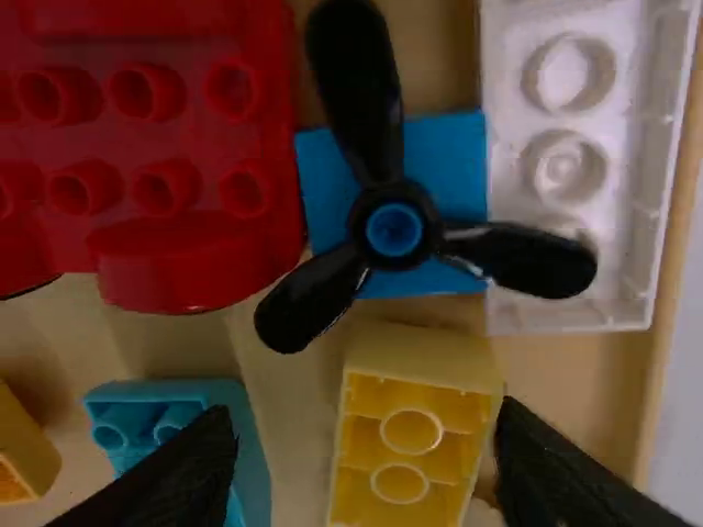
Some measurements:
Question: need to line up on the orange-yellow block at <30, 461>, how much each way
Answer: 3.4 inches left, then 0.9 inches down

Question: Distance from the jaw tips to the orange-yellow block at <30, 461> along the approach axis?
Answer: About 0.3 inches

